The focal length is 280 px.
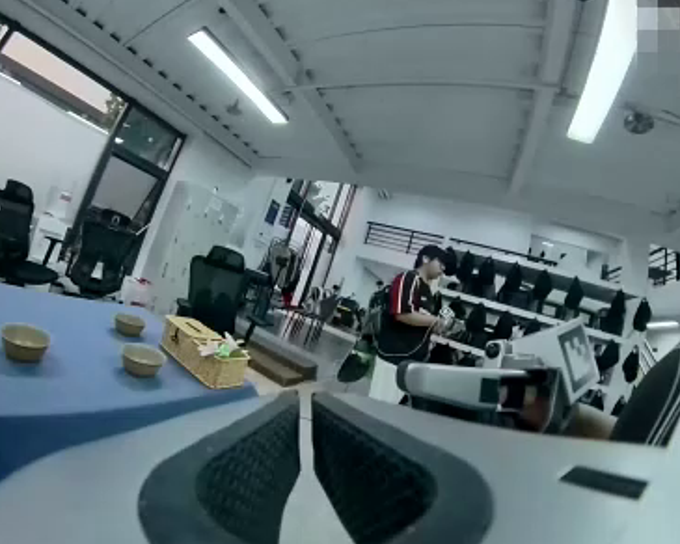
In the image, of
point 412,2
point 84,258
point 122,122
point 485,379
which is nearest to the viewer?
point 485,379

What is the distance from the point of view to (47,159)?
6.239ft

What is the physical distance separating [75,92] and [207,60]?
163.3cm

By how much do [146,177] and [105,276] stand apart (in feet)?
5.594

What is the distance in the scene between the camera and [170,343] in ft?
2.506

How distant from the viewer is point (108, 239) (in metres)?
1.990

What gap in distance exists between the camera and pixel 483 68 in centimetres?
159.0

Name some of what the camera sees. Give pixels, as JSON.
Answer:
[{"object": "bowls", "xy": [27, 343]}]

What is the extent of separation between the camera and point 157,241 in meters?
3.047

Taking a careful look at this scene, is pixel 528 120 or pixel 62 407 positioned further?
pixel 528 120

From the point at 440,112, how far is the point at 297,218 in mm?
3081

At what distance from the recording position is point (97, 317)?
73.4 centimetres

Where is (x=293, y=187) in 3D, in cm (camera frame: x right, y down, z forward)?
(-78.7, -146.3, 464.7)

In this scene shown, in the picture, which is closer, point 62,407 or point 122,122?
point 62,407

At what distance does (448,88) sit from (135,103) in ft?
11.480

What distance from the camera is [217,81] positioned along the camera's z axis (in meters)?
2.458

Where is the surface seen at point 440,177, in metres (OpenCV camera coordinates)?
(1.201, -1.086, 3.157)

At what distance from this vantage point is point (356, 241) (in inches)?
221.88
